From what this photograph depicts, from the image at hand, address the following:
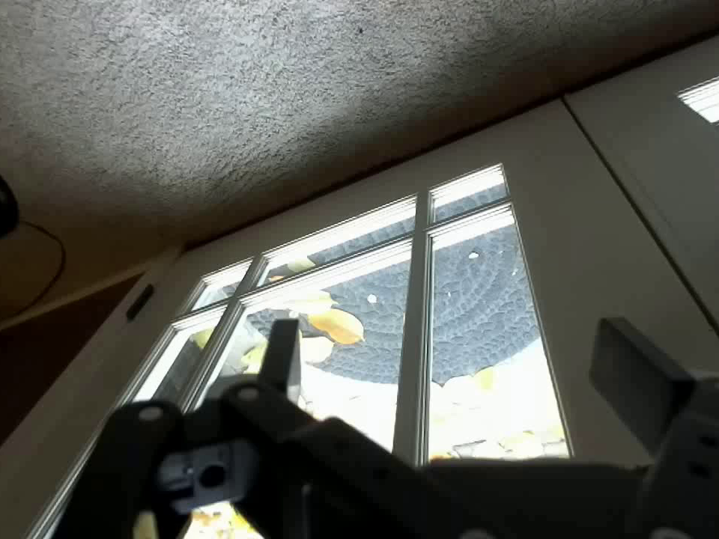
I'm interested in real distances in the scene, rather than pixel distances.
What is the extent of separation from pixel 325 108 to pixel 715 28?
0.769m

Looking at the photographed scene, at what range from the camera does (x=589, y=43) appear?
1.081 metres

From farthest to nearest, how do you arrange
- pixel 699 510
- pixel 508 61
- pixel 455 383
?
pixel 508 61
pixel 455 383
pixel 699 510

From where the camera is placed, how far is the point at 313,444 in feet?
0.302

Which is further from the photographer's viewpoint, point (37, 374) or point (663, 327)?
point (37, 374)

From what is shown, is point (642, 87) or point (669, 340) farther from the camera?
point (642, 87)

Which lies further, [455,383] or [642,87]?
[642,87]

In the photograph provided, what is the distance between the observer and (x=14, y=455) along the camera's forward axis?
2.949 ft

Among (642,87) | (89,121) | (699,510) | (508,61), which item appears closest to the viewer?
(699,510)

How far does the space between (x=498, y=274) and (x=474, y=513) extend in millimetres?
686

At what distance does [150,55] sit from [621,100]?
38.58 inches

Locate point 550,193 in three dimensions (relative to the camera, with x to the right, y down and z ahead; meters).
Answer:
(0.275, -0.110, 0.800)

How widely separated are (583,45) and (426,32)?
30.5 cm

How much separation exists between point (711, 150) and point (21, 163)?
60.79 inches

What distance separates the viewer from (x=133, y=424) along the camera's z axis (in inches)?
4.06

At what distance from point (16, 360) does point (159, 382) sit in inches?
25.72

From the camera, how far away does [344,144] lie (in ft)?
4.195

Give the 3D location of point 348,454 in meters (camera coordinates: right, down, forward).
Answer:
(-0.002, 0.030, 0.090)

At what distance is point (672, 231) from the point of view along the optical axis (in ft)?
1.966

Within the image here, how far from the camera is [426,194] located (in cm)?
103.9

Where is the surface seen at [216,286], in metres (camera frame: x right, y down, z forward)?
(-0.308, 0.036, 1.172)

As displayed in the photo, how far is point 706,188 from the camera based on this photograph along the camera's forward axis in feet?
2.078

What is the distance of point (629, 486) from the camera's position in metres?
0.092
